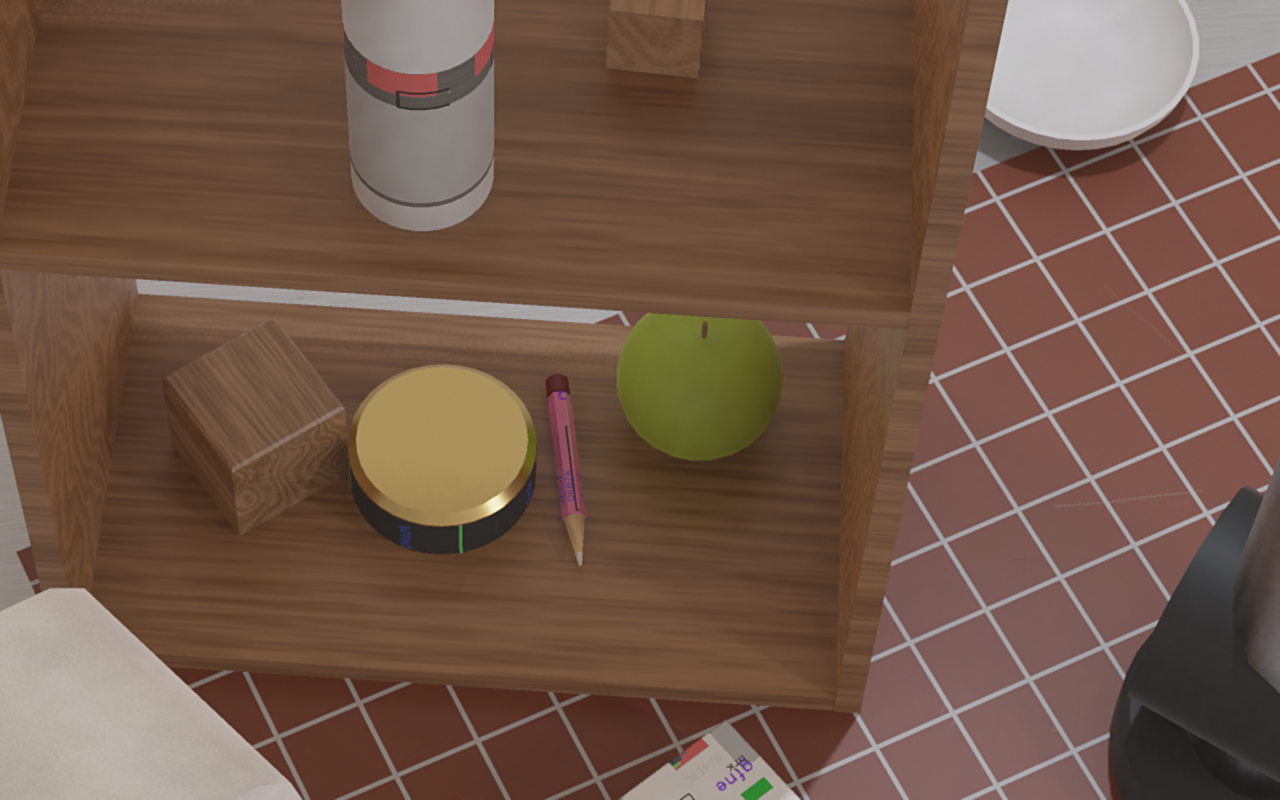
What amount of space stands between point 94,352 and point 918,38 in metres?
0.413

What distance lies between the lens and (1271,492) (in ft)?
4.311

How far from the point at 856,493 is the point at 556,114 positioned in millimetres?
261

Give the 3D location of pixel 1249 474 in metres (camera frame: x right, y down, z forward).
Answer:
(0.285, 0.035, 1.580)

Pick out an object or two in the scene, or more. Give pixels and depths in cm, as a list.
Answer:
- pencil (566, 460): 154.4 cm
- can (442, 459): 151.3 cm

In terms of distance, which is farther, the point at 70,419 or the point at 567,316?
the point at 567,316

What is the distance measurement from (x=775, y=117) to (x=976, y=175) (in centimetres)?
40.4

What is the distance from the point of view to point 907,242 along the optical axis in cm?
125.0

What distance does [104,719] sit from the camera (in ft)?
3.447

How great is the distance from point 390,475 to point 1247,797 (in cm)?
40.0

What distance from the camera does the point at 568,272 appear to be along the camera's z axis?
1237 millimetres

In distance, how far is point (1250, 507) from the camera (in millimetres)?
1404

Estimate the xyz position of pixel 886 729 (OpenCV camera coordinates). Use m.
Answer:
(0.110, 0.146, 1.502)

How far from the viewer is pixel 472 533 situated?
151.0cm

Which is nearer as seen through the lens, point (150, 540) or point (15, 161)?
point (15, 161)

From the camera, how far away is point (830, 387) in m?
1.582

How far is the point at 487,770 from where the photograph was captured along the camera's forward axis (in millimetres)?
1484

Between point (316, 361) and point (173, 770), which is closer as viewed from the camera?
point (173, 770)
